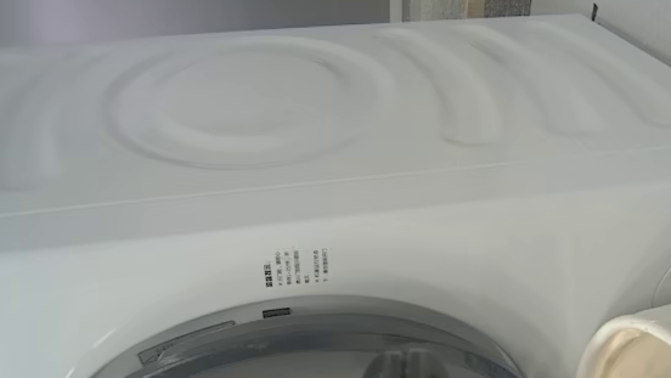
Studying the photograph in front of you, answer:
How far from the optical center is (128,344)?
447 mm

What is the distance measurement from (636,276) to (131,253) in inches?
15.96

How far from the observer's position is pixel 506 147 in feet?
1.606

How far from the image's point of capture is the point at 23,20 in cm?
108.2

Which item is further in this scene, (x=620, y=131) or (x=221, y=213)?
(x=620, y=131)

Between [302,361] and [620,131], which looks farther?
[620,131]

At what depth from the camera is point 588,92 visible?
597 mm

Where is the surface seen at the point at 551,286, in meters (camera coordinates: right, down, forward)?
(0.180, 0.081, 0.481)

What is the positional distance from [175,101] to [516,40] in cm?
41.9

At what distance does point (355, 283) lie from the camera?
1.470ft

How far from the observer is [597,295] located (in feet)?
1.623

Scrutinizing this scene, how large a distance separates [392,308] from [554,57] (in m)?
0.409

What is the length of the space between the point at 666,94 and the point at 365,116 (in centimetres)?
31.9

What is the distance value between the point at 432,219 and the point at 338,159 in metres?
0.089

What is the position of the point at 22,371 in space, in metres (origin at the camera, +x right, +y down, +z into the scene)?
(-0.228, 0.133, 0.443)

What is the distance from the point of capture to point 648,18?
2.457 feet

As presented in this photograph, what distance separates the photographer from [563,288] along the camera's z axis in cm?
48.5

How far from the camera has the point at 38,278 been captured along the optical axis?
408mm

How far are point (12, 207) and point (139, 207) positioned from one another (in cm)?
8.5

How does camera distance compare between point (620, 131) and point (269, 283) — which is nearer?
point (269, 283)

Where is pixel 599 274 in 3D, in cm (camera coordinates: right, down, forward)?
(22.4, 7.1, 48.3)
